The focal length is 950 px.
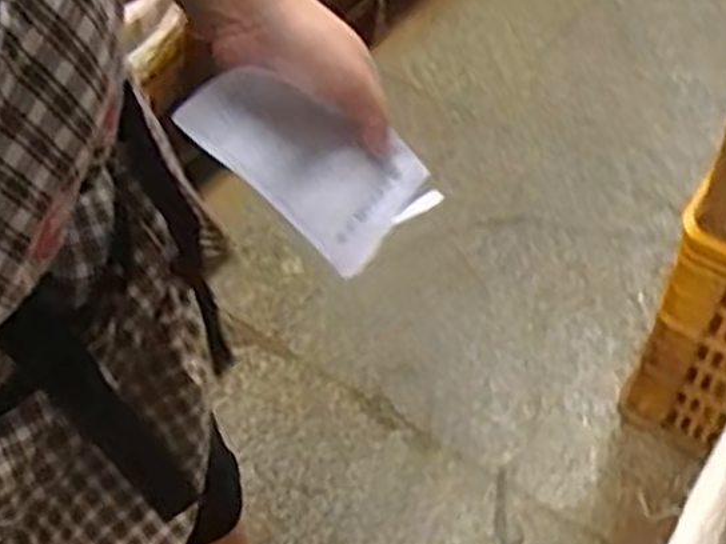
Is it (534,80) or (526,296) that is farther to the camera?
(534,80)

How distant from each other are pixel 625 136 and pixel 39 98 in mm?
1561

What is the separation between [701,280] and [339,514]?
556 mm

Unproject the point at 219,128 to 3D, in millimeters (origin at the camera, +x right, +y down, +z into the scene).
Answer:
(-77, -77, 521)

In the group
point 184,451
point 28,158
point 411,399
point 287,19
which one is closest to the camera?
point 28,158

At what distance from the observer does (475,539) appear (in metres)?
1.255

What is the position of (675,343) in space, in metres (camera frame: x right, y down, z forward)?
(0.399, 0.091, 1.203)

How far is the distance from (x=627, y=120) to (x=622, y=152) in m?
0.084

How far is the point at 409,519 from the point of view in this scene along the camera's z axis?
4.206ft

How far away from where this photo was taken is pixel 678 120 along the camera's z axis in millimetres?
1756

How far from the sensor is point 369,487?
4.256 ft

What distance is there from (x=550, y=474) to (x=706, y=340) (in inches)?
12.00

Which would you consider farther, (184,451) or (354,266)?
(184,451)

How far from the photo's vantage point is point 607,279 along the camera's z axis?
1.537m

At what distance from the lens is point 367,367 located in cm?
142.6

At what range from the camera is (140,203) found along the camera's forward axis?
0.610m

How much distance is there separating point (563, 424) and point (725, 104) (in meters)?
0.792

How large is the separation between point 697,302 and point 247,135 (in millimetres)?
784

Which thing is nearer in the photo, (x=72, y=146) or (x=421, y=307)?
(x=72, y=146)

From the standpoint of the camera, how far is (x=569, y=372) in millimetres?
1434

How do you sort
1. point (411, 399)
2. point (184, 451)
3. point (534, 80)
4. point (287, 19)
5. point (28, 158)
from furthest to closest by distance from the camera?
point (534, 80), point (411, 399), point (184, 451), point (287, 19), point (28, 158)

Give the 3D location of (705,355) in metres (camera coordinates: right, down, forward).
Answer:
(0.429, 0.105, 1.181)

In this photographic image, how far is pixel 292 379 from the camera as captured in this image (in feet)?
4.707
